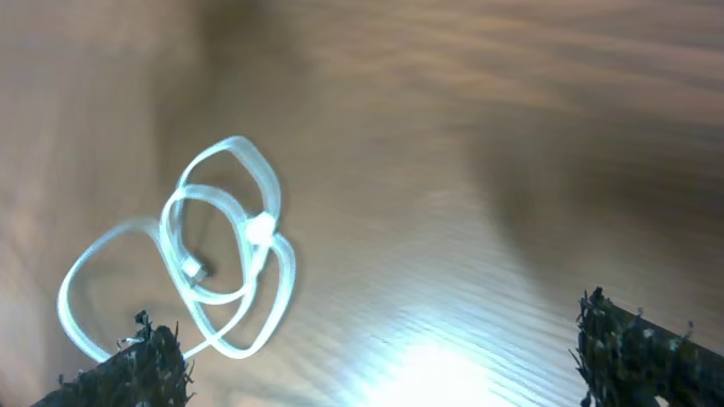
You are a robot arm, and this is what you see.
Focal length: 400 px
Operator: whats closer to the camera the spot at (42, 223) or the spot at (553, 213)
Robot: the spot at (553, 213)
Operator: how far away is the spot at (110, 151) from the camera in this shot
(Unit: centimetres) Round it.
Robot: roughly 37 centimeters
Operator: Find the distance between the spot at (681, 235) and the camera. (Unit: centimetres) Round it.
Robot: roughly 15 centimeters
Operator: Which of the two, the spot at (82, 244) or the spot at (444, 293), is further from the camera?
Robot: the spot at (82, 244)
Operator: What's the distance to the spot at (578, 74) from the camera position? (Unit: centimetres) Round it.
Robot: roughly 18 centimeters
Operator: The spot at (578, 74) to the spot at (110, 151), how far? (Unit: centimetres) Round it.
Robot: roughly 38 centimeters
Operator: What's the distance between the spot at (42, 223) and the spot at (444, 293)? (Unit: centimetres) Round it.
Robot: roughly 43 centimeters
